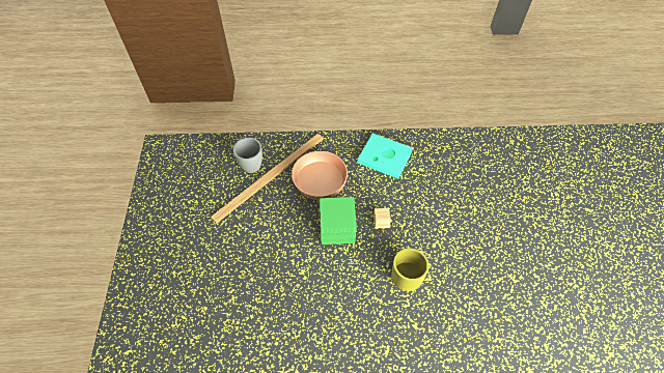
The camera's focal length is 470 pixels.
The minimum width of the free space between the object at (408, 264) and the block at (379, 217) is 6.4 cm.
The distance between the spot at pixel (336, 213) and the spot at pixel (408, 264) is 14.0 cm.
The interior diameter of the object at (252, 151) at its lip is 4.4 cm.
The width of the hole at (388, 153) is 2.6 cm.
